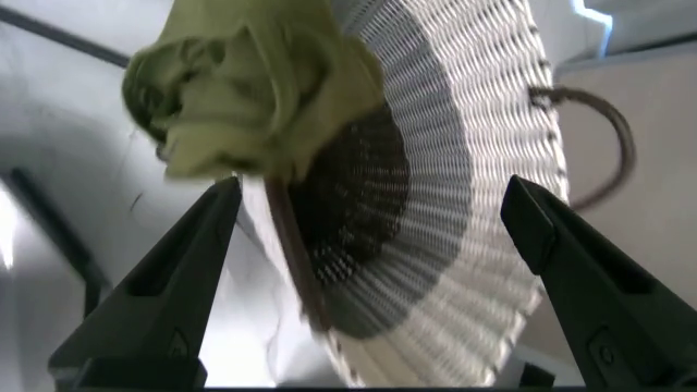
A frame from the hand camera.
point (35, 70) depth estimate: 53.3 cm.
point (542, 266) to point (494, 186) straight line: 29.6 cm.
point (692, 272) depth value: 68.5 cm.
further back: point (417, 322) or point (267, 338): Point (267, 338).
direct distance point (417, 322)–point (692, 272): 62.7 cm.
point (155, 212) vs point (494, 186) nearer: Point (494, 186).
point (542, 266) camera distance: 17.2 cm.
